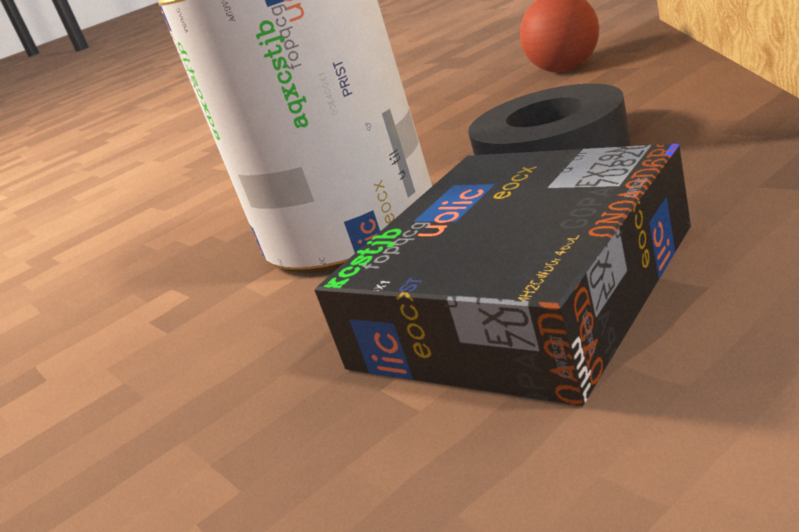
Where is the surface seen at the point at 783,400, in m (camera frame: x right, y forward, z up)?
(0.082, 0.169, -0.029)

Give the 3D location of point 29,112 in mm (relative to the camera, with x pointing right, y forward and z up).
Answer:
(-454, 965, 188)

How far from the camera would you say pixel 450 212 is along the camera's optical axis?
23.6 centimetres

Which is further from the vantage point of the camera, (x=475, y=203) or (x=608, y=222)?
(x=475, y=203)

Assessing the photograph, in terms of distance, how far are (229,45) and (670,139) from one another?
17.3 cm

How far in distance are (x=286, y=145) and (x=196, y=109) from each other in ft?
1.399

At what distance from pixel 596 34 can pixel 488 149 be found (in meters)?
0.149

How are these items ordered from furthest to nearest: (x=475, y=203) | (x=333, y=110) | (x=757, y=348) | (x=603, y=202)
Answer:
1. (x=333, y=110)
2. (x=475, y=203)
3. (x=603, y=202)
4. (x=757, y=348)

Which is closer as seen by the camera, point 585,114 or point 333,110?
point 333,110

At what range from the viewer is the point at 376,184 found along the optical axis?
281mm

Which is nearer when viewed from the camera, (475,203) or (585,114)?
(475,203)

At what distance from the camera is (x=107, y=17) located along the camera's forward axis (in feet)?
7.664

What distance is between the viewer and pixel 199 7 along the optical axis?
0.828 ft

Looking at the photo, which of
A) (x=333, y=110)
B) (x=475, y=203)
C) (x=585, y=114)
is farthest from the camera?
(x=585, y=114)

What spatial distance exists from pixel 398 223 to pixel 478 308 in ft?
0.201

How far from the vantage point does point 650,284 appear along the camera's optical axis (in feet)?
0.713

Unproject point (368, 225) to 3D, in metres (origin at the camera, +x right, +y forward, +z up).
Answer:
(-0.011, 0.284, 0.015)

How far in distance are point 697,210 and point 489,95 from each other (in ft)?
0.685

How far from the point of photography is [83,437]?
0.787ft

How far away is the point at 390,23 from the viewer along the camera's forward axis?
76.3 centimetres

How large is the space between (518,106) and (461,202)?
0.389 feet

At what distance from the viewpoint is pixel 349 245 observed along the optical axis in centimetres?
28.6

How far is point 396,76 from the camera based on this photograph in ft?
0.944
